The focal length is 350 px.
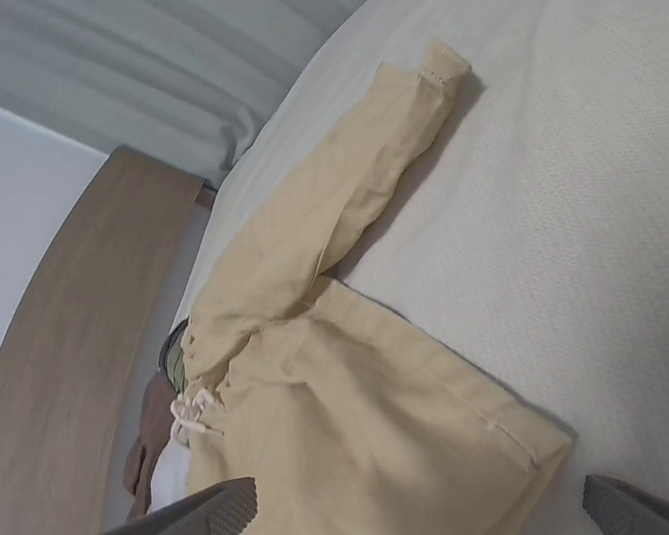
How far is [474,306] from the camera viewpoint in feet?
0.423

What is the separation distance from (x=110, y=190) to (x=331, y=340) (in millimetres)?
1398

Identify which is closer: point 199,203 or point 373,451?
point 373,451

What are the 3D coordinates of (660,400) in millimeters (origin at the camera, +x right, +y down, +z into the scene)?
(80, 32, 60)

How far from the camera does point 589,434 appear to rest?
2.86 inches

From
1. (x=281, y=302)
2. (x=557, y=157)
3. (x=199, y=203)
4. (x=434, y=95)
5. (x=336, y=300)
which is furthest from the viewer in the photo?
(x=199, y=203)

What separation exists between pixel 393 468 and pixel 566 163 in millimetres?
132

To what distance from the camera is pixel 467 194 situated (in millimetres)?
159

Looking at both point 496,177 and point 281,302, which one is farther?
point 281,302

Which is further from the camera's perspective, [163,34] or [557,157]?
[163,34]

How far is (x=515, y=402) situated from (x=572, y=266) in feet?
0.160

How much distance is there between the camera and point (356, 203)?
0.193 metres

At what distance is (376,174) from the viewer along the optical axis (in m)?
0.191

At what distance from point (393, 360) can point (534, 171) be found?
99 mm

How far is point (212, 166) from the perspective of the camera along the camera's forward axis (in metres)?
1.385

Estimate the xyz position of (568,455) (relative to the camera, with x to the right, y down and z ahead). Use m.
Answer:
(0.064, 0.053, 0.076)

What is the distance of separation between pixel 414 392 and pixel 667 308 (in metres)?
0.091

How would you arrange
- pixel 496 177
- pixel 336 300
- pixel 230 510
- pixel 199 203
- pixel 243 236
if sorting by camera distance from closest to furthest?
pixel 230 510
pixel 496 177
pixel 336 300
pixel 243 236
pixel 199 203

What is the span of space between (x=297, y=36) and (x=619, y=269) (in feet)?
4.034

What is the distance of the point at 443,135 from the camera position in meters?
0.193

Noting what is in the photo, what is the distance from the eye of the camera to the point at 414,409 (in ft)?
0.393

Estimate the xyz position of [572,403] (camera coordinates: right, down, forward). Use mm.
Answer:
(67, 39, 81)

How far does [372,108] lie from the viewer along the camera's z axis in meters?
0.314
